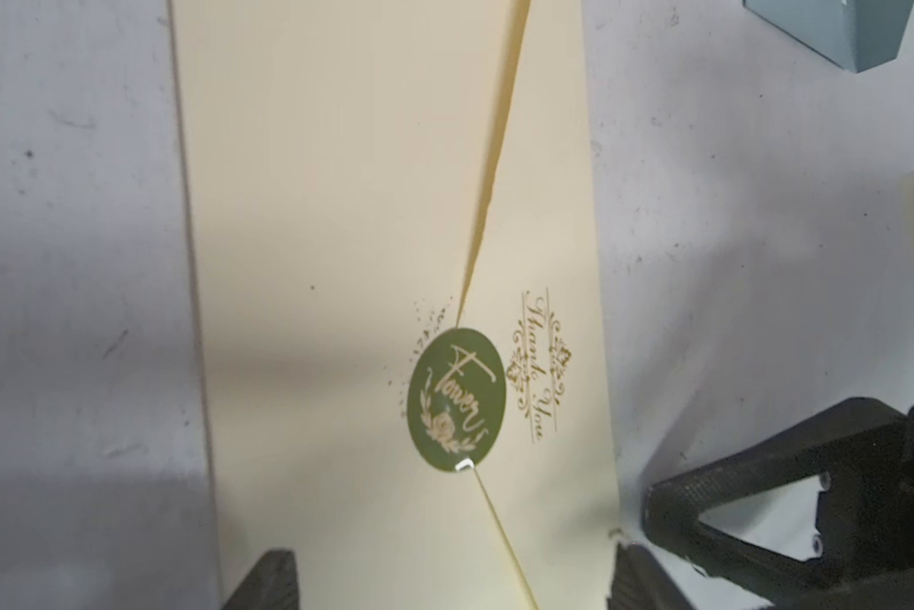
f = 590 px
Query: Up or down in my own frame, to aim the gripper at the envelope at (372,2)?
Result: Up.
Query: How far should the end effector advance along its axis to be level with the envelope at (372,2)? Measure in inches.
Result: About 2.9in.
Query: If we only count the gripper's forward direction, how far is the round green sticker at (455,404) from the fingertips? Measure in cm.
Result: About 4.4cm.
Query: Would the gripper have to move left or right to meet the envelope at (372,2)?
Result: Left.
